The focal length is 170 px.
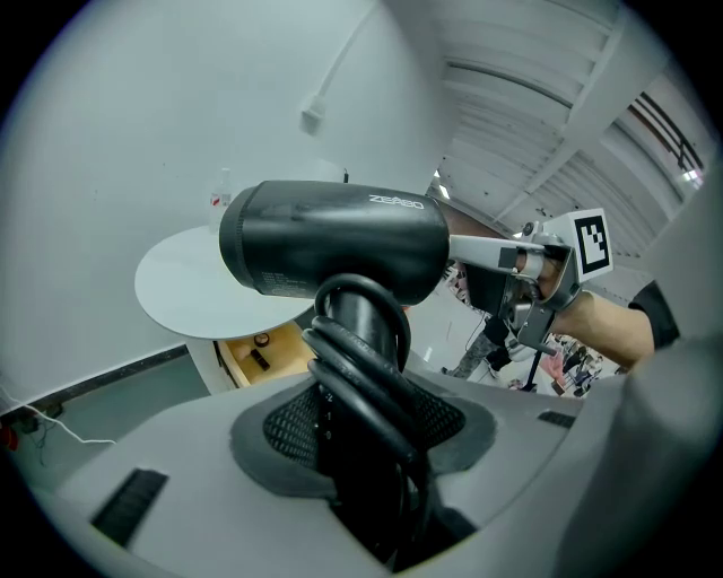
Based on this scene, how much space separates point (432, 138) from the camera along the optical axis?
1320 millimetres

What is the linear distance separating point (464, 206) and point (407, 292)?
5.667m

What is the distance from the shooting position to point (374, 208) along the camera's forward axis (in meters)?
0.093

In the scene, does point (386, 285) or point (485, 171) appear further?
point (485, 171)

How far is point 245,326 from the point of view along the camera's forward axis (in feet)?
0.954

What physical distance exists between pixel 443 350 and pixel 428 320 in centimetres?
59.2

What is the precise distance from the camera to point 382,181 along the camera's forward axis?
1.230 meters

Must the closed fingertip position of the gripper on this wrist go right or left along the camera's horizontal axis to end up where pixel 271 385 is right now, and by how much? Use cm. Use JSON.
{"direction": "left", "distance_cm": 5.4}

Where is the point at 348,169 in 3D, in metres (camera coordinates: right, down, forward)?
(-0.076, -0.738, 0.921)

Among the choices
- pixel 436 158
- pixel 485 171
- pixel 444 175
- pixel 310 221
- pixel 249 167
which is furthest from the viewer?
pixel 444 175

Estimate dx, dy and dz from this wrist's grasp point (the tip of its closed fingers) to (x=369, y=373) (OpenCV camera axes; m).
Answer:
(-0.004, -0.014, -0.034)

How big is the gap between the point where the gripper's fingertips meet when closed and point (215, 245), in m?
0.607

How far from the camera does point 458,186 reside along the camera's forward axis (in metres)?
3.707

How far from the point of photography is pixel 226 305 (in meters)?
0.305

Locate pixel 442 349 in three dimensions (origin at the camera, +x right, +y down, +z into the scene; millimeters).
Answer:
(1124, 827, 2155)

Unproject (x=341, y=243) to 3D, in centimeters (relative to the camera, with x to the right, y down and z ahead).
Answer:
(-1.1, -2.6, 9.3)

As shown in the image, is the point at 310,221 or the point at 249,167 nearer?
the point at 310,221

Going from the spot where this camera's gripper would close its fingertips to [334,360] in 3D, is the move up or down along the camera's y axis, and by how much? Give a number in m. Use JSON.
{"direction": "up", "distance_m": 0.019}

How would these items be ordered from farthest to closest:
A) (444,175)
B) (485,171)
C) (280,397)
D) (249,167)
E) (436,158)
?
(444,175) > (485,171) > (436,158) > (249,167) > (280,397)

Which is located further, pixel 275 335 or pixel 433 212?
pixel 275 335

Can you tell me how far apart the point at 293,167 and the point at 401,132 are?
949 mm

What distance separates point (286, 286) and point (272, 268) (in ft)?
0.048

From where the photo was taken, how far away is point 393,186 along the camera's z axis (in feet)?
4.588

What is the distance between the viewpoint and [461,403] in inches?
2.31

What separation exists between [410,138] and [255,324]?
1690 millimetres

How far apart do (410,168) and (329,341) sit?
1.857 meters

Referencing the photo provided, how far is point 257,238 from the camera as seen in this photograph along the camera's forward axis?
0.302ft
